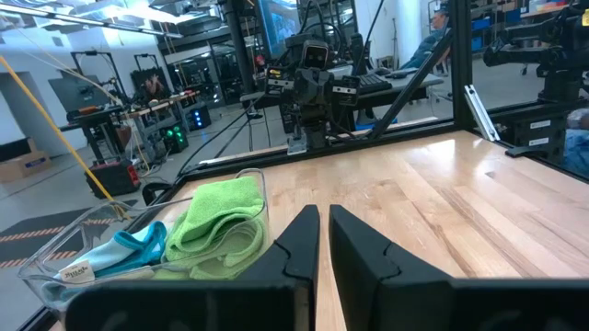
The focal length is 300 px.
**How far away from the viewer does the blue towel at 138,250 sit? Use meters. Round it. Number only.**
0.34

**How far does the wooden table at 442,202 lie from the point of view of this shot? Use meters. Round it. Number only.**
0.45

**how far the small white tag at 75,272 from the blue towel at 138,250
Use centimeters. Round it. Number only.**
6

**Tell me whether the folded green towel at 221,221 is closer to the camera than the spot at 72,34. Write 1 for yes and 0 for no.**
1

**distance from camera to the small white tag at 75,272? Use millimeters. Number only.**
298

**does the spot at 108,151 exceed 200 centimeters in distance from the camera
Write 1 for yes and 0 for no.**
1

